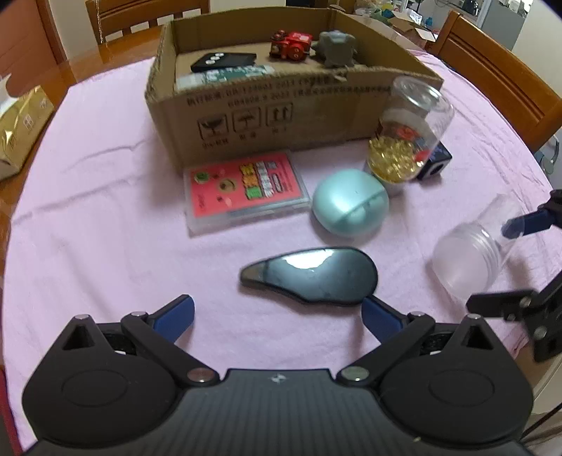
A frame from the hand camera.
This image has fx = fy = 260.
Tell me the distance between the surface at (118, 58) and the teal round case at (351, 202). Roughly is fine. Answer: 48 cm
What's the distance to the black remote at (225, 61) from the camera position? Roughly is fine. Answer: 25 cm
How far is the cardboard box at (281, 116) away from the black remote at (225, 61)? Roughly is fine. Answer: 15 cm
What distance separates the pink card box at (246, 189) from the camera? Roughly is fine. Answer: 18 cm
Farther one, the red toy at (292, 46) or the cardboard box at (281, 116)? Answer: The red toy
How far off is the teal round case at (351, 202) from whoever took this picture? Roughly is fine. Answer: 17 cm
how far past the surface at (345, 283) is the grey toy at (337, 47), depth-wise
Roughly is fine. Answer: 8 cm
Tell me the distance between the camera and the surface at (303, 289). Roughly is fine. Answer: 15 cm
